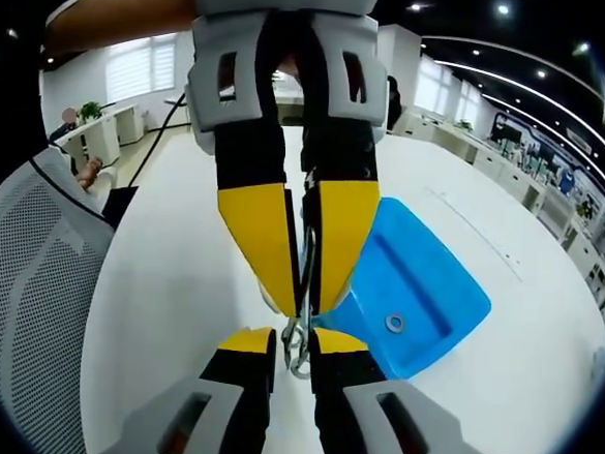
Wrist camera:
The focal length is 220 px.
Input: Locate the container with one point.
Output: (418,290)
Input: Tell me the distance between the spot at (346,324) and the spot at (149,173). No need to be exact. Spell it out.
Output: seventeen inches
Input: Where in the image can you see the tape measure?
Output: tape measure not visible
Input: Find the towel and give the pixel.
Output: not found
